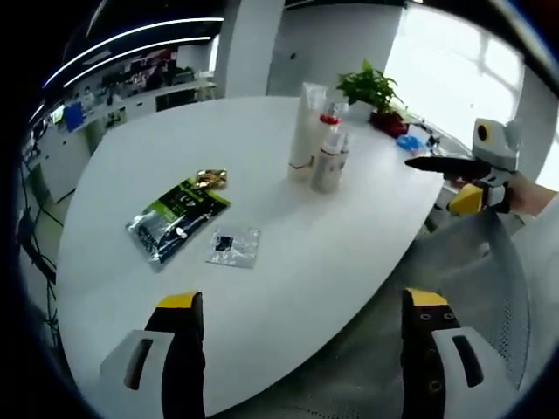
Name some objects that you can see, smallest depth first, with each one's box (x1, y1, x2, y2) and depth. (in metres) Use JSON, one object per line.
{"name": "clear plastic packet", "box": [126, 179, 230, 271], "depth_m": 0.219}
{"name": "clear plastic packet", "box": [206, 226, 260, 269], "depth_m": 0.228}
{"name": "white tube", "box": [288, 83, 327, 182], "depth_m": 0.247}
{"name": "red object", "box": [320, 114, 341, 125], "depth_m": 0.300}
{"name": "clear spray bottle", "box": [310, 127, 342, 193], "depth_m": 0.305}
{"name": "gold wrapped candy", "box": [192, 169, 227, 189], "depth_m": 0.321}
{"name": "blue plastic object", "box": [397, 134, 426, 152], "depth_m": 0.711}
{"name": "green potted plant", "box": [336, 59, 404, 136], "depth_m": 0.756}
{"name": "red object", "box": [369, 112, 408, 139], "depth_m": 0.854}

